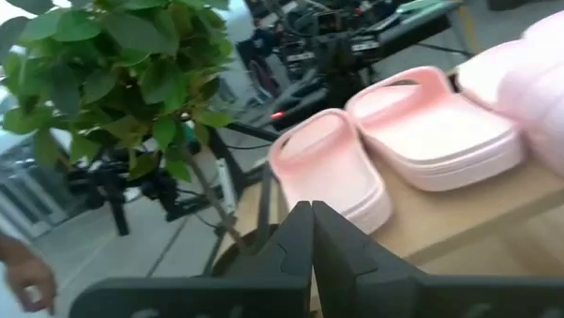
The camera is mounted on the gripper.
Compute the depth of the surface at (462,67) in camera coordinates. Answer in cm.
31.6 centimetres

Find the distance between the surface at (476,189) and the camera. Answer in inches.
8.0 inches

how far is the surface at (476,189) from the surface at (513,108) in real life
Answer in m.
0.059 metres

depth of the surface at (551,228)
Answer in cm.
30.6 centimetres

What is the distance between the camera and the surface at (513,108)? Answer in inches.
7.8 inches

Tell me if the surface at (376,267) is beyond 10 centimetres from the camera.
no

